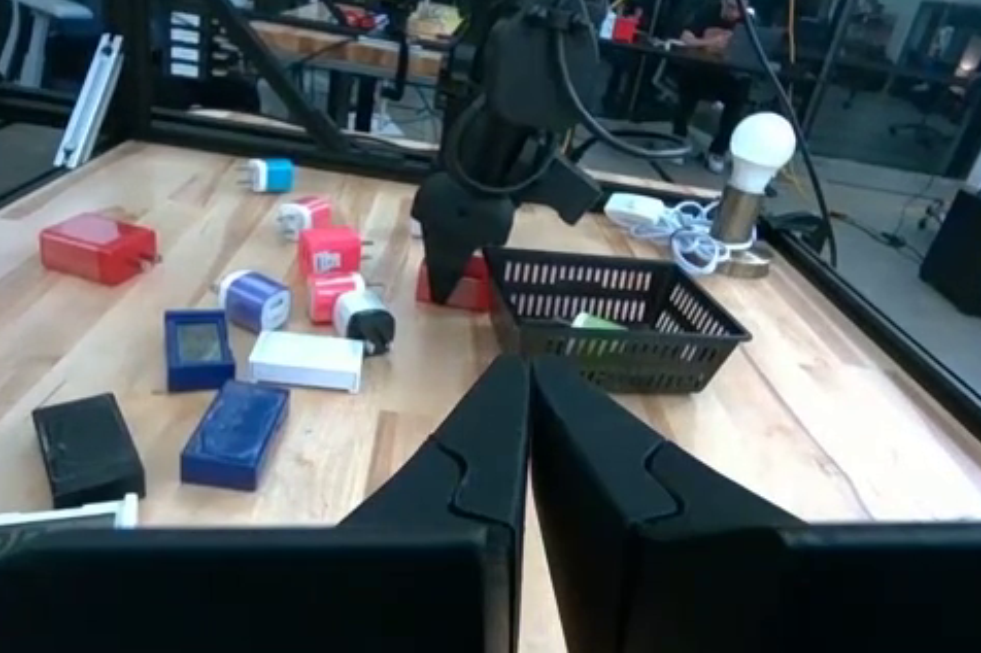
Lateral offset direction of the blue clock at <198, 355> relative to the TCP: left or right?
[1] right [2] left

[2]

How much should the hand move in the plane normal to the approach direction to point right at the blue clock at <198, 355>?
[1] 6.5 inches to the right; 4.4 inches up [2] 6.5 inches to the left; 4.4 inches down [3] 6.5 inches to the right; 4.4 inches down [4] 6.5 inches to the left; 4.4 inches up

[2]

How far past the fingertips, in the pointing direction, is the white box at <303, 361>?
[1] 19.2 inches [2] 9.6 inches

[2]

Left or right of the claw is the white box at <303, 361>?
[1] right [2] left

[2]

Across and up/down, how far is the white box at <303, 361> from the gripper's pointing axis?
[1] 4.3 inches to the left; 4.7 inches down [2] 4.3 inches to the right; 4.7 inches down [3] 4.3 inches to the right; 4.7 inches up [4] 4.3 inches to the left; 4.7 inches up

[1]

